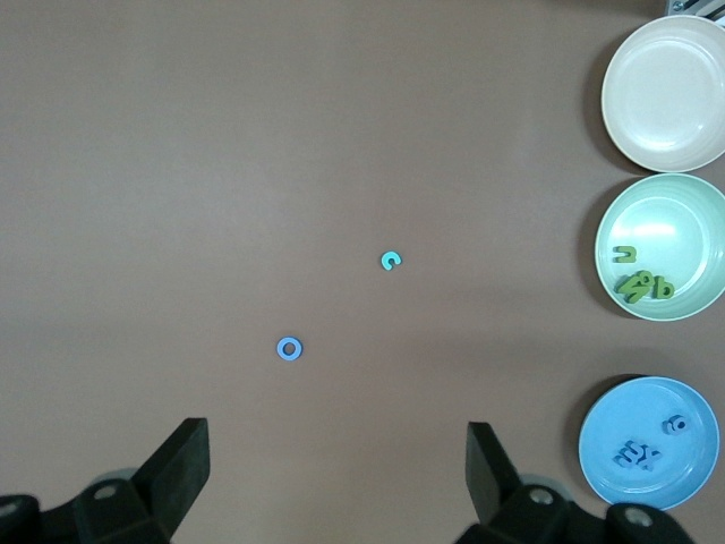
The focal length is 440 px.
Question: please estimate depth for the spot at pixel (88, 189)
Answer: 58.2 cm

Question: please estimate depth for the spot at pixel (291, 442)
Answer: 62.0 cm

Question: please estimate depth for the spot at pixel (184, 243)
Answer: 59.2 cm

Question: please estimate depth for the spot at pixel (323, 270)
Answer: 60.0 cm

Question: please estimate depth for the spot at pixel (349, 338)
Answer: 60.9 cm

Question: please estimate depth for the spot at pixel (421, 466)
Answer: 62.7 cm

